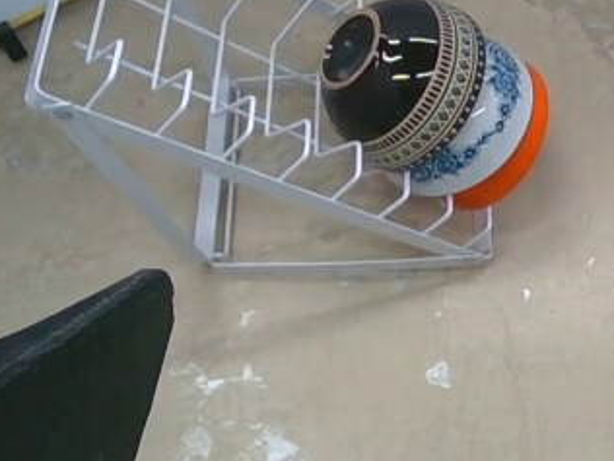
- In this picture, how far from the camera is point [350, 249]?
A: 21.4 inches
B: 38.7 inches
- A: 21.4 inches
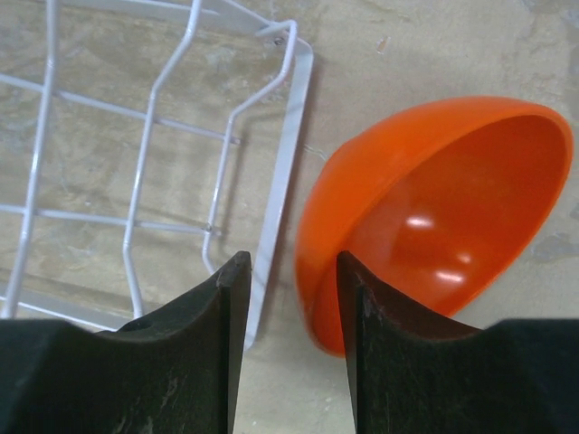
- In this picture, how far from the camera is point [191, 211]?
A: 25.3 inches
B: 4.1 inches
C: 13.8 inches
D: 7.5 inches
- D: 7.5 inches
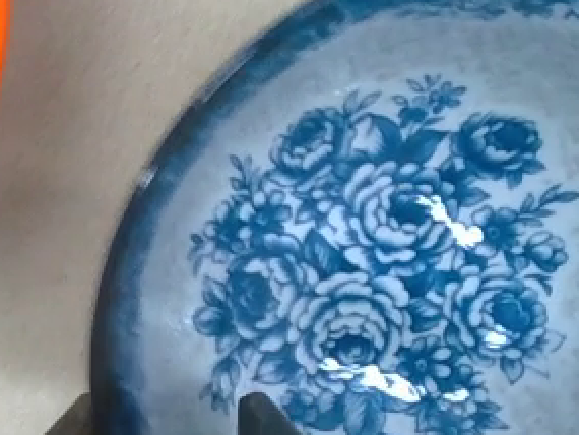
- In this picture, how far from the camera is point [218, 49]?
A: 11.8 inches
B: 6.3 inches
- B: 6.3 inches
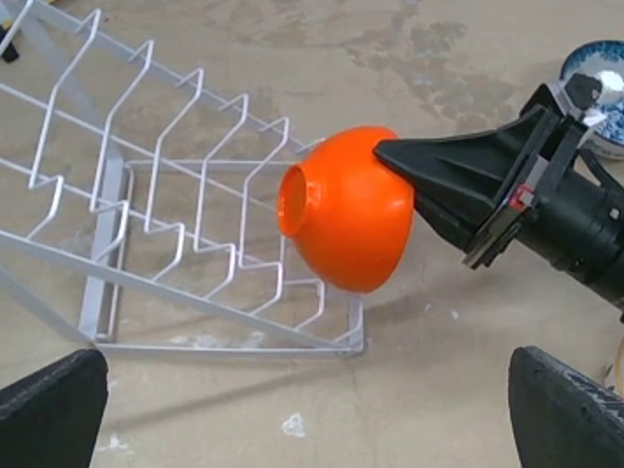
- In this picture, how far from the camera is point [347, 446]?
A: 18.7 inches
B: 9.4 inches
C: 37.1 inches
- A: 18.7 inches
